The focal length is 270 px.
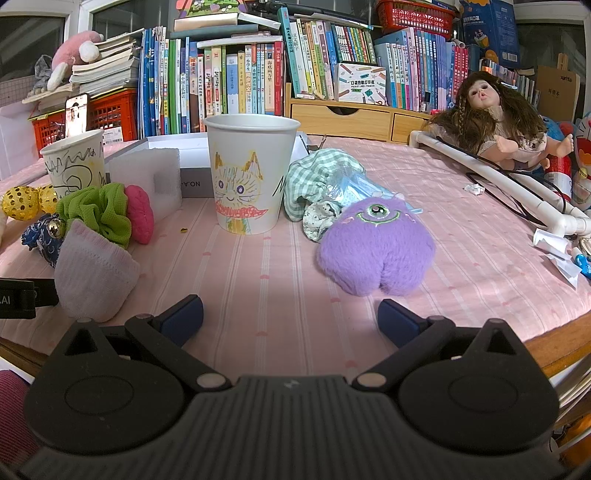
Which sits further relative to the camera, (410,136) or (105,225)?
(410,136)

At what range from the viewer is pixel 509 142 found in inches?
11.30

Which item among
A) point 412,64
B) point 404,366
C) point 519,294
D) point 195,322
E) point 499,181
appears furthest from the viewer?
point 412,64

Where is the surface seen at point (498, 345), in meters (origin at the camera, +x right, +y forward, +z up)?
(0.068, 0.067, -0.036)

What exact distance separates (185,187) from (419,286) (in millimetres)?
235

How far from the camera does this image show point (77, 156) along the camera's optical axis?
0.607 ft

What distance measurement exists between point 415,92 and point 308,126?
11.43 inches

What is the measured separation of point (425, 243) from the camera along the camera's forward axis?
0.163 meters

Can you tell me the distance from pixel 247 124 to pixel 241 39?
44.6 centimetres

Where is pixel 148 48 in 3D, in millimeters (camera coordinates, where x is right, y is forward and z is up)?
(-333, 462, 435)

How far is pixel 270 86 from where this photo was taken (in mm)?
575

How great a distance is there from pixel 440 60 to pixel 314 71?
13.38 inches

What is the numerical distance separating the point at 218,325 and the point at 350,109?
1.889 feet

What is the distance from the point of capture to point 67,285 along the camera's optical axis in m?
0.118

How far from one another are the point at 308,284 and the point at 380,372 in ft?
0.377

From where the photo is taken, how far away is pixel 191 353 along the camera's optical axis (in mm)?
125

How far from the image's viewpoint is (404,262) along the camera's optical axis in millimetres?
158

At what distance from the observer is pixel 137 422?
0.038 metres

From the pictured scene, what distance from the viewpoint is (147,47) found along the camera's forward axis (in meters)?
0.461

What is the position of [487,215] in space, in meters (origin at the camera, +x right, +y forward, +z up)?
(0.240, 0.280, 0.026)

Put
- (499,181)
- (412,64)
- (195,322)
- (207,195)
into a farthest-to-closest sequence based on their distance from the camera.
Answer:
(412,64) → (499,181) → (207,195) → (195,322)

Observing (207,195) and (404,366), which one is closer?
(404,366)

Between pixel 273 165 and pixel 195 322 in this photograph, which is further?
pixel 273 165
